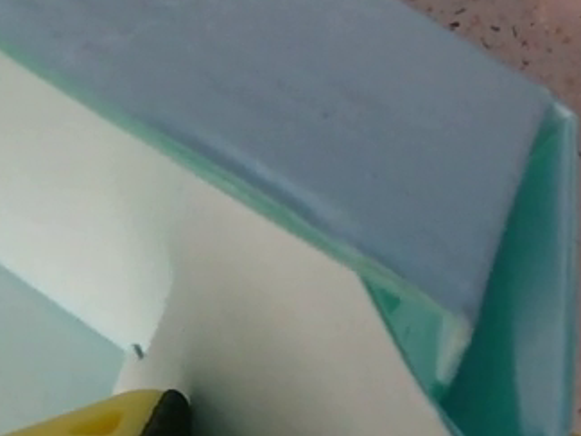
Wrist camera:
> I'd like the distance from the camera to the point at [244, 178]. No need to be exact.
approximately 6 centimetres
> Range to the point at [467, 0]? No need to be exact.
approximately 18 centimetres
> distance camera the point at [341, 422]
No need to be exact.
approximately 7 centimetres
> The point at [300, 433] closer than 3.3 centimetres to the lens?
no
